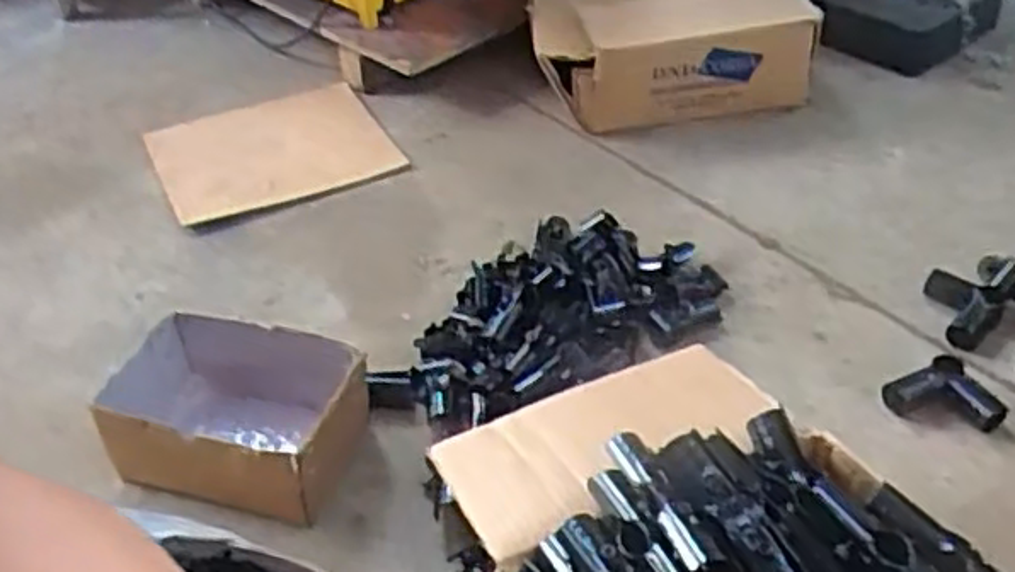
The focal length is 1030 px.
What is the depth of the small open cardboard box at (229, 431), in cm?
93.9
